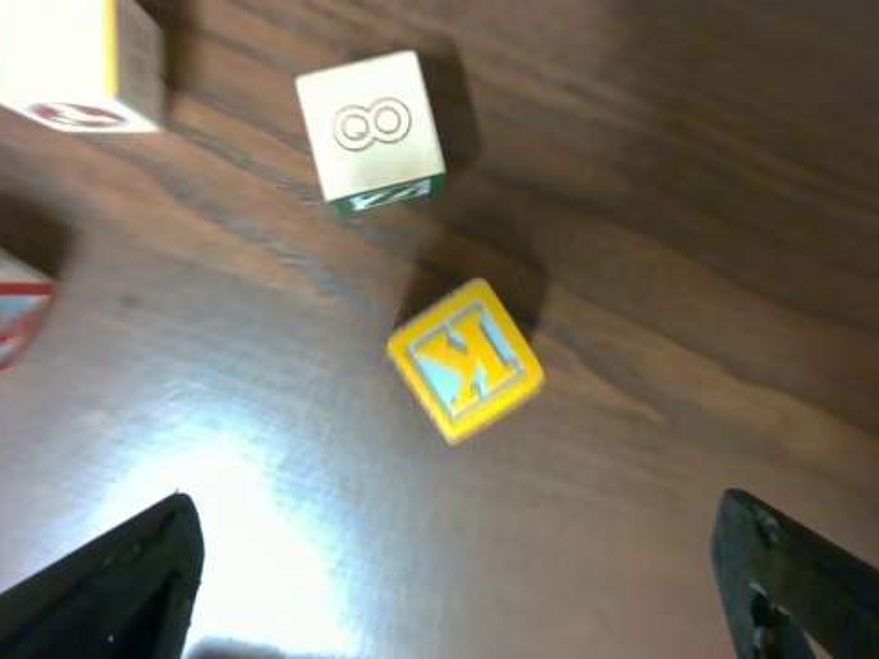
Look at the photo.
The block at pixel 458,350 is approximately 3.1 centimetres in width.
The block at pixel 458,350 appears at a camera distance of 14.8 centimetres.
